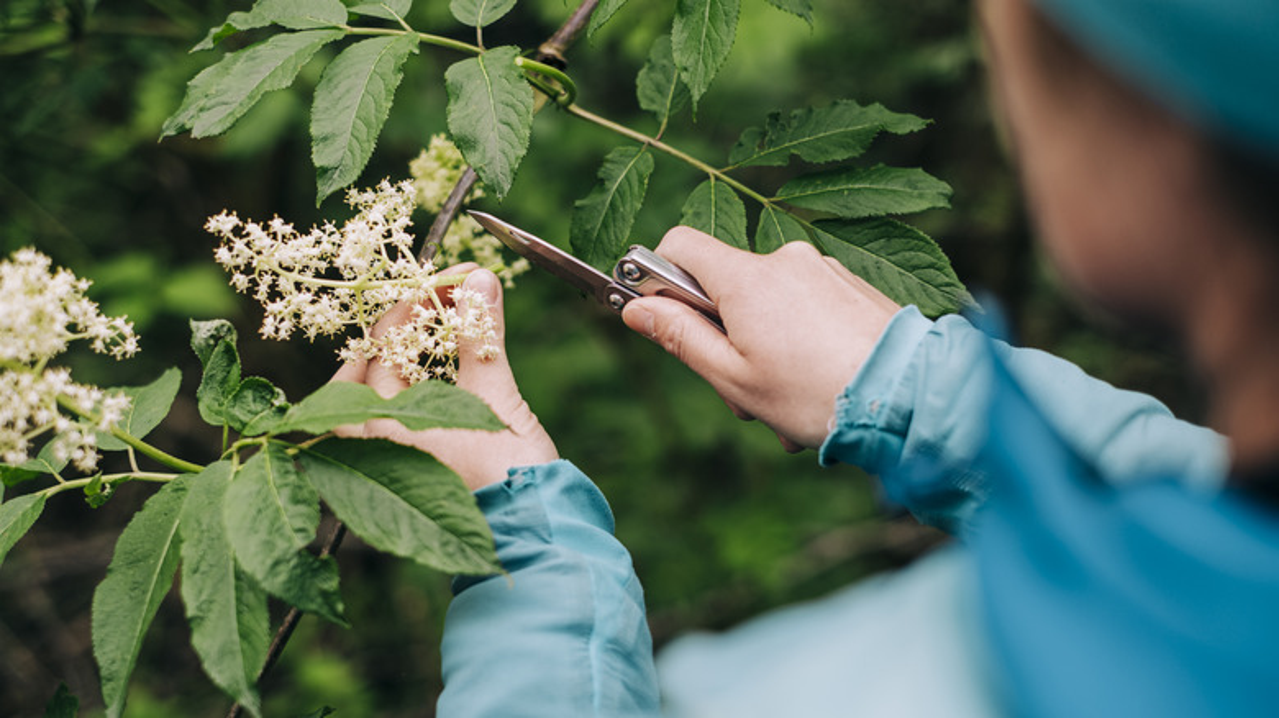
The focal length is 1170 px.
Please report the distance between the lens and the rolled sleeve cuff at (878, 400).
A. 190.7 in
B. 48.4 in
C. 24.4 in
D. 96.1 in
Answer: C.
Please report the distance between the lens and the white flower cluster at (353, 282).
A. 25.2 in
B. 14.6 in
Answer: A.
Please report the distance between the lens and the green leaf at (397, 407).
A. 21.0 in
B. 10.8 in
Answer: A.
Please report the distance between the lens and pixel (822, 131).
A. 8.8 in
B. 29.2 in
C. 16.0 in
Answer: B.
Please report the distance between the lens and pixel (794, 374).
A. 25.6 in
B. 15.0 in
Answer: A.
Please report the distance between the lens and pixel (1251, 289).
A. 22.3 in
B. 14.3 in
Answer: B.
